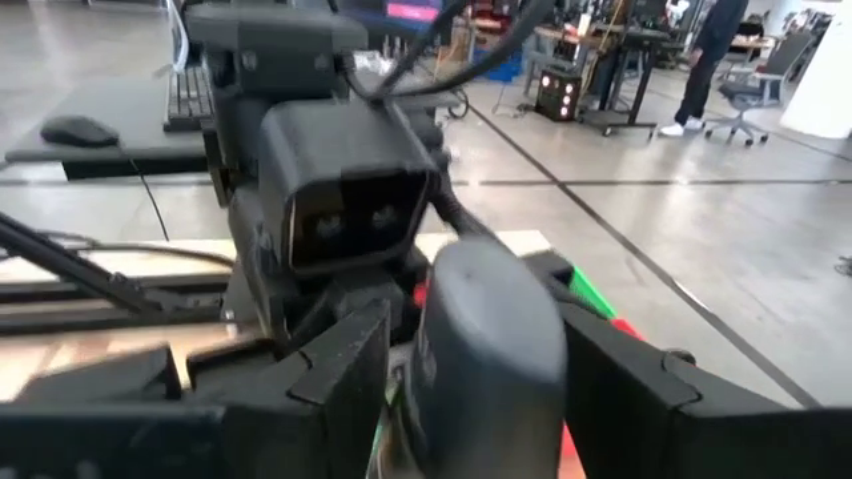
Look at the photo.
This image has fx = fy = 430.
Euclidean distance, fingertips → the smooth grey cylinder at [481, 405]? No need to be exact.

4 cm.

